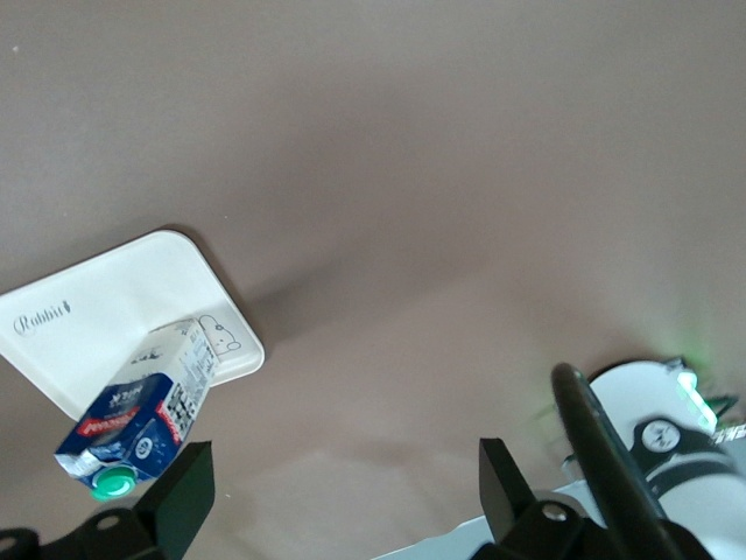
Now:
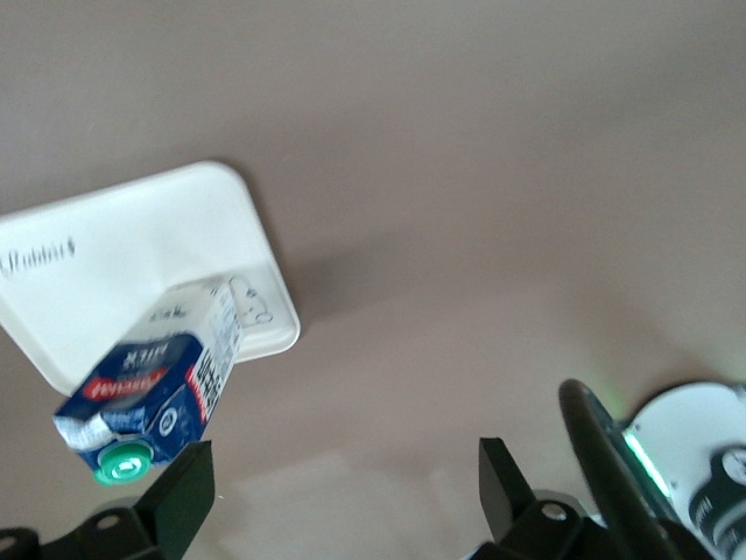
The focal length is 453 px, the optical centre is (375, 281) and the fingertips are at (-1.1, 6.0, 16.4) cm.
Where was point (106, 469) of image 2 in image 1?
[100, 489]
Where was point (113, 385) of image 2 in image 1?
[101, 423]
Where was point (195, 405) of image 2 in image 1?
[167, 431]
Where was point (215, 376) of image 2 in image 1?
[187, 404]
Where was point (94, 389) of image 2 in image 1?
[87, 427]
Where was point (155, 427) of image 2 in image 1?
[132, 454]
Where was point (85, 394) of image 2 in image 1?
[80, 432]
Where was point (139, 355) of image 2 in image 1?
[121, 395]
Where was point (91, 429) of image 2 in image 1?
[83, 461]
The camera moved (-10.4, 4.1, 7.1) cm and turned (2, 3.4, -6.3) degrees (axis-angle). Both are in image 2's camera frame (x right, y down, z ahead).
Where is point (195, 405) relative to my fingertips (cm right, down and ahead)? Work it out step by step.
Same point in image 1: (167, 431)
Lens distortion: small
With the camera's turn undone = (167, 431) rotated by (-2, -3.4, 6.3) degrees = (114, 427)
Shift in x = 114 - 195 = -81 px
Pixels from centre = 114 - 375 = -261 px
Depth = (focal length * move right - pixels from centre * move ahead) / shift = (453 * (-10.4) - (-261) * 7.1) / (-81) = (-4711.2 - (-1853.1)) / (-81) = -2858.1 / (-81) = 35.3 cm
Right of the camera: about -14.2 cm
Down from the camera: about 9.7 cm
Offset = (right, down, depth) - fingertips = (-14.2, 9.7, 35.3) - (-1.1, 6.0, 16.4) = (-13.1, 3.7, 18.9) cm
If I closed now, would that point be between the fingertips? no
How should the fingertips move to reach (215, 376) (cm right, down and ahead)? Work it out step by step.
Same point in image 1: (187, 404)
Lens distortion: small
With the camera's turn undone = (187, 404) rotated by (-2, -3.4, 6.3) degrees = (139, 401)
Shift in x = 139 - 215 = -76 px
Pixels from centre = 139 - 375 = -236 px
Depth = (focal length * move right - pixels from centre * move ahead) / shift = (453 * (-10.4) - (-236) * 7.1) / (-76) = (-4711.2 - (-1675.6)) / (-76) = -3035.6 / (-76) = 39.9 cm
Right of the camera = (x - centre x) * depth / focal length = (215 - 375) * 39.9 / 453 = -14.1 cm
Down from the camera = (y - centre y) * depth / focal length = (376 - 281) * 39.9 / 453 = 8.4 cm
Offset = (right, down, depth) - fingertips = (-14.1, 8.4, 39.9) - (-1.1, 6.0, 16.4) = (-13.0, 2.4, 23.5) cm
If I closed now, would that point be between the fingertips? no
